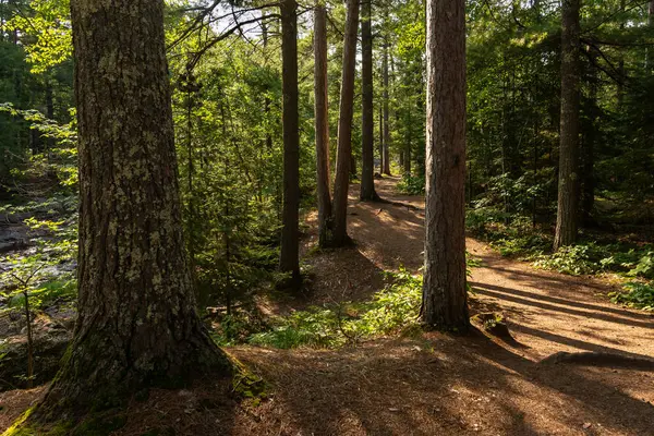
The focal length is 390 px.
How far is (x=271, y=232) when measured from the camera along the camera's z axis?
10195 mm

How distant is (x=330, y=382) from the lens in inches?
132

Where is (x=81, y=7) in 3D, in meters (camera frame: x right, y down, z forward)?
(-1.60, -1.38, 2.54)

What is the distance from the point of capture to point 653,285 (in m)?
7.79

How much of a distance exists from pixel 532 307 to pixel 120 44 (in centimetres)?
770

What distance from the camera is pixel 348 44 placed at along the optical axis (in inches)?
437

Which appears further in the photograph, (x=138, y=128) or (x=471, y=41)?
(x=471, y=41)

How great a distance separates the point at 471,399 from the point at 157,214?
9.86 feet

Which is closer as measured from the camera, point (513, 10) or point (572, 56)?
point (513, 10)

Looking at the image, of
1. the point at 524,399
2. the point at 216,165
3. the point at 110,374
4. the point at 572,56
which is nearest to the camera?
the point at 110,374

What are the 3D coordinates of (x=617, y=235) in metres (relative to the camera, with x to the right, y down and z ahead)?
(8.77, 0.54, 11.77)

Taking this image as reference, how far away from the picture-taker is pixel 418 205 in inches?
685

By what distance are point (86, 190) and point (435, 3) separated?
4.27 meters

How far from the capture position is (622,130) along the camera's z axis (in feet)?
37.6

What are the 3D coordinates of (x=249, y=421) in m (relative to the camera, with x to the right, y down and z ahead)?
(-0.52, 1.35, 2.60)

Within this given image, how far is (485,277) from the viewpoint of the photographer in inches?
377

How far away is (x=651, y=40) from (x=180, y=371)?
13641mm

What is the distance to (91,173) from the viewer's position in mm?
2578

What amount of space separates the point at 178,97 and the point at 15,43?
33.1 metres

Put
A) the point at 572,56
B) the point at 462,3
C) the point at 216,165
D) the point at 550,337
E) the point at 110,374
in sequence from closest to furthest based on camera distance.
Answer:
the point at 110,374 → the point at 462,3 → the point at 550,337 → the point at 216,165 → the point at 572,56

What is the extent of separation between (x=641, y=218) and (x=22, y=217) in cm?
2896

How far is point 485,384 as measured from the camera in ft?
12.3

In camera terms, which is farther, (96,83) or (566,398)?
(566,398)
